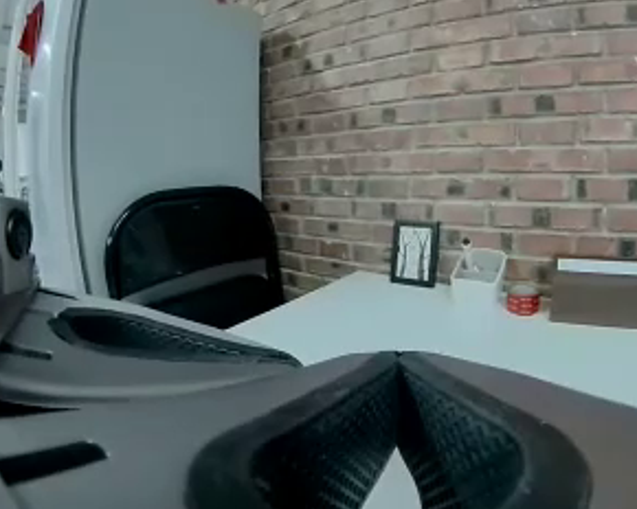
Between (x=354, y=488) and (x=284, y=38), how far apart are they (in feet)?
3.572

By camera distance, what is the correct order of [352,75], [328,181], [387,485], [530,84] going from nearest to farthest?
[387,485]
[530,84]
[352,75]
[328,181]

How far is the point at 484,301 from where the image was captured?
0.566 metres

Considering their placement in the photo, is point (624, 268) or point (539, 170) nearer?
point (624, 268)

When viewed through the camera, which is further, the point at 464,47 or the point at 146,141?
the point at 146,141

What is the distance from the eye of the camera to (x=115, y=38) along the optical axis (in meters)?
0.585

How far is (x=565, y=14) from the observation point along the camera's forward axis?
41.3cm

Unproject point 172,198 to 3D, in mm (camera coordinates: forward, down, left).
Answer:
(733, -115, 327)

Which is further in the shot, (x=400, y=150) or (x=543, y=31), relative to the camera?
(x=400, y=150)

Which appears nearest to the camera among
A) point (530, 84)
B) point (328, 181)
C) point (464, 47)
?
point (530, 84)

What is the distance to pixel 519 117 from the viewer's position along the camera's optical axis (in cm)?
53.7

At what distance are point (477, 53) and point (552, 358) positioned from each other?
605mm

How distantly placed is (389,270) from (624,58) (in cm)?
68.6

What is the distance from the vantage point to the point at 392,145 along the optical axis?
747mm

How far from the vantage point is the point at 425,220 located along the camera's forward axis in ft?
2.416

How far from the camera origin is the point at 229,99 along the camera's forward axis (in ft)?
2.756

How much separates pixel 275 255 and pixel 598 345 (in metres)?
0.808

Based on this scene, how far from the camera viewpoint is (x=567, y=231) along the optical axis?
0.530 m

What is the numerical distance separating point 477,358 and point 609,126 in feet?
1.608

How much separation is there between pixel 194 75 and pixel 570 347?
961mm

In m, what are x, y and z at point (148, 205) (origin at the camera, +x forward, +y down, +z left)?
(0.695, -0.094, 0.363)

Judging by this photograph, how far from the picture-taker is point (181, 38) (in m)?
0.694

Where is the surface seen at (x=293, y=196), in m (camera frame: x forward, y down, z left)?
(1.004, -0.173, 0.079)
